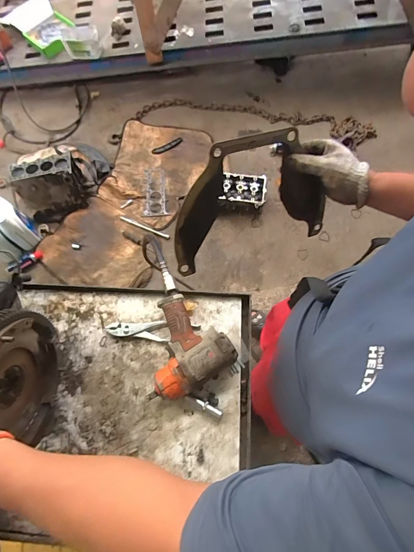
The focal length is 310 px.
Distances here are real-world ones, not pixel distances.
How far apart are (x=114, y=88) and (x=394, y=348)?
7.656ft

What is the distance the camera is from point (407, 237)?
340 millimetres

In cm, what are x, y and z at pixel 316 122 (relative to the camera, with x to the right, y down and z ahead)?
(68.2, -95.3, 198.7)

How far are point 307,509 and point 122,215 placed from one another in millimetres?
1731

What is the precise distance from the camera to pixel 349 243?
5.564ft

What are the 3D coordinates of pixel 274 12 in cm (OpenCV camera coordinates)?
(38.0, -147.6, 181.4)

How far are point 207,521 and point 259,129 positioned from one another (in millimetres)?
2075

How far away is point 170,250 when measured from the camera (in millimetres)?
1713

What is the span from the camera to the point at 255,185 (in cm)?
169.5

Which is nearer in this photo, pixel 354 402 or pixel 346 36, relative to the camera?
pixel 354 402

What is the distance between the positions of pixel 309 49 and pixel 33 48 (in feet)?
5.65

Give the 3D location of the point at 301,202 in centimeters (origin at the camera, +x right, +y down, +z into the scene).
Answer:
(16.6, -12.9, 55.6)

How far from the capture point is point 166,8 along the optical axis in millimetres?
1620

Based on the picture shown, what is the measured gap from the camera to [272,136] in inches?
18.56

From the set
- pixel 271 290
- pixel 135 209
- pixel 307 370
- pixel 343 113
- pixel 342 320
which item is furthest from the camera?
pixel 343 113

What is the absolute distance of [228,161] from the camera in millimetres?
1872

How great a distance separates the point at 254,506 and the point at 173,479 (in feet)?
0.34

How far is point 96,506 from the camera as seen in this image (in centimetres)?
26.8

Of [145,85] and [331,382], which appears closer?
[331,382]

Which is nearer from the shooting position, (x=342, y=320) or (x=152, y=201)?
(x=342, y=320)

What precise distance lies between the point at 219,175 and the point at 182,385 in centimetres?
36.0

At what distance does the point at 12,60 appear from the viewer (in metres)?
1.98

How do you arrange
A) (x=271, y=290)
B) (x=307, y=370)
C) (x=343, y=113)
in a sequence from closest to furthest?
(x=307, y=370) → (x=271, y=290) → (x=343, y=113)
